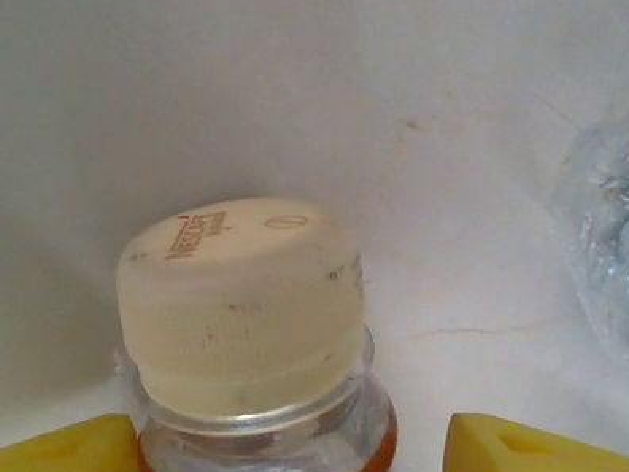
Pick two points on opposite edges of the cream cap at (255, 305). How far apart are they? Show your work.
Physical size ~ 2.9 cm
Endpoints: (123, 323), (360, 291)
Size in the image = sqrt((360 - 123)**2 + (323 - 291)**2) = 239 px
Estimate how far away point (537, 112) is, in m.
0.112
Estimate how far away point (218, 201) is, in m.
0.095
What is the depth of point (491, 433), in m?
0.081
